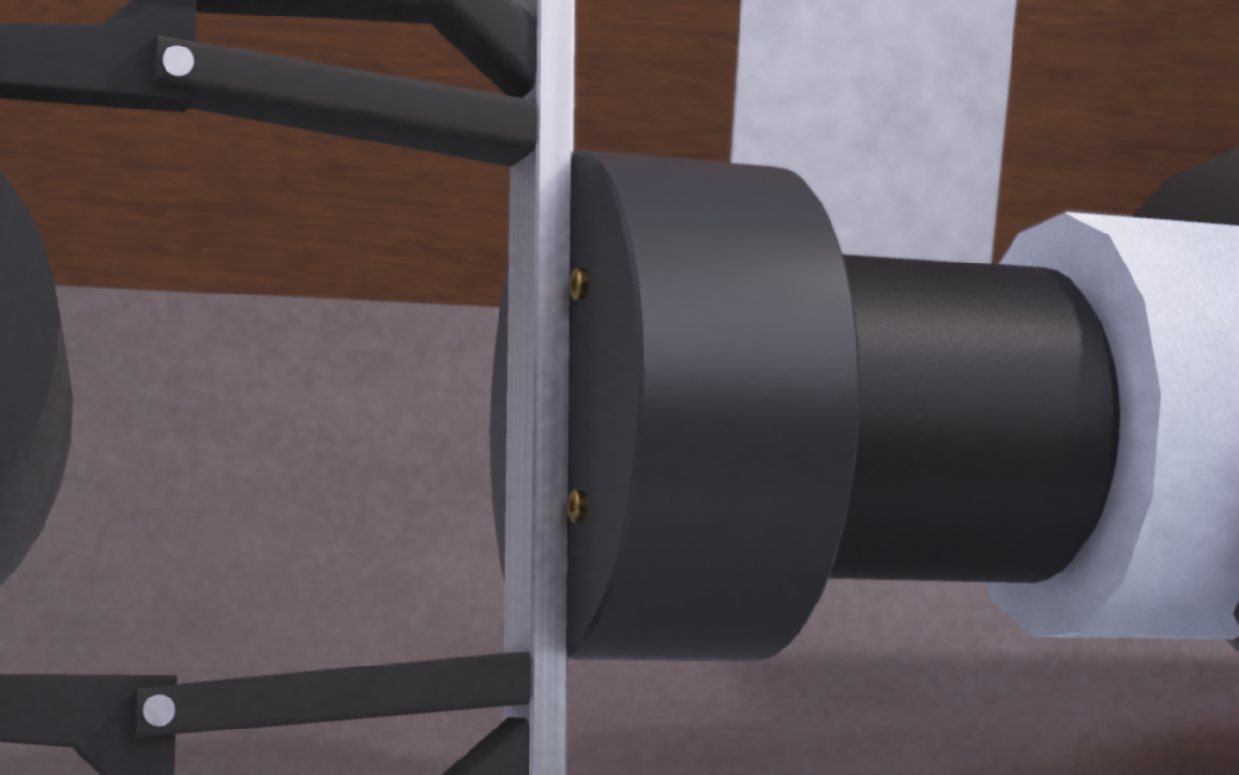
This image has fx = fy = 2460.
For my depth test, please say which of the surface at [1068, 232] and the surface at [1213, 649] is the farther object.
The surface at [1213, 649].

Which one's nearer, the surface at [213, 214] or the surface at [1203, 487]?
The surface at [1203, 487].

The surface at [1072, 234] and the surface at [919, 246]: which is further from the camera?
The surface at [919, 246].

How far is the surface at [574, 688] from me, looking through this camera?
18.7 inches.

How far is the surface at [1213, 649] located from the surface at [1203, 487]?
5.5 inches.

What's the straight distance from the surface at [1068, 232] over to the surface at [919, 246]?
124.2 inches.

